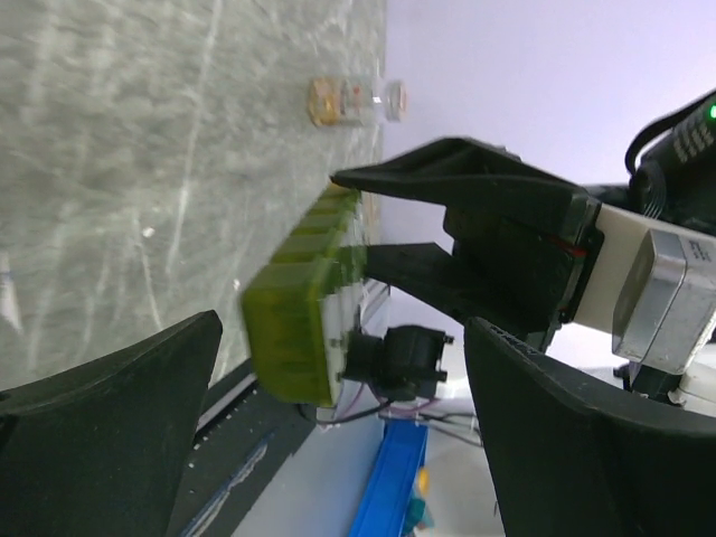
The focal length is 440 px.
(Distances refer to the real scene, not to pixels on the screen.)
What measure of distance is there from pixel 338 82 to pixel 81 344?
0.335 meters

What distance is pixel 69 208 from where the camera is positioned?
22.0 cm

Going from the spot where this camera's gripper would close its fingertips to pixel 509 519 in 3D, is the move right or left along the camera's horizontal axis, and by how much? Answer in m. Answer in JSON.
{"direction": "right", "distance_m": 0.042}

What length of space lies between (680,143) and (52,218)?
311mm

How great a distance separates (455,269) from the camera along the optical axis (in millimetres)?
253

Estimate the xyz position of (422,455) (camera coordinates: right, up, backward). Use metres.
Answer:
(0.138, -0.388, -0.918)

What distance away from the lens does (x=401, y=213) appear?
0.789 m

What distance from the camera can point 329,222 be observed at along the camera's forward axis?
0.572 ft

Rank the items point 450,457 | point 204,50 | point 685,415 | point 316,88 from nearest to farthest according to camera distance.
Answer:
point 685,415, point 204,50, point 316,88, point 450,457

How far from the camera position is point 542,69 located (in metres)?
0.657

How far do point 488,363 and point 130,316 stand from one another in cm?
22.5

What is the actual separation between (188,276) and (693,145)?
305 mm

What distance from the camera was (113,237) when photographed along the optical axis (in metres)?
0.246

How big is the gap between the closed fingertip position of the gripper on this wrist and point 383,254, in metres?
0.114

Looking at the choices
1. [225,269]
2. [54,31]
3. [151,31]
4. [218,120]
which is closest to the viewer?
[54,31]

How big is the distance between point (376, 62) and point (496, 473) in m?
0.639

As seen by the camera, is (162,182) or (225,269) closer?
(162,182)

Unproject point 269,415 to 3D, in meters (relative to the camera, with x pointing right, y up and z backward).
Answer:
(-0.088, -0.146, -0.441)

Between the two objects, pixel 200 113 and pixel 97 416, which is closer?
pixel 97 416

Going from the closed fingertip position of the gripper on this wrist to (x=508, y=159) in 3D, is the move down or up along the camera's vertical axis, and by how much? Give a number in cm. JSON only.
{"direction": "up", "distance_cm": 7.3}

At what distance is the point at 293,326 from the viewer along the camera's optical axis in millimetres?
119

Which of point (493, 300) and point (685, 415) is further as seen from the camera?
point (493, 300)

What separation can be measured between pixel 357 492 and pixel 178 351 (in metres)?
0.770

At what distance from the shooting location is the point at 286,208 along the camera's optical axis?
0.434 m

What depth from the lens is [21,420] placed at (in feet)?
0.210

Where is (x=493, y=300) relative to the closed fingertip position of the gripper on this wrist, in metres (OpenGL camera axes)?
(0.077, 0.003, -0.078)

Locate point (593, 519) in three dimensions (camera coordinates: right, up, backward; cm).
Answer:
(3.8, -4.0, -7.0)
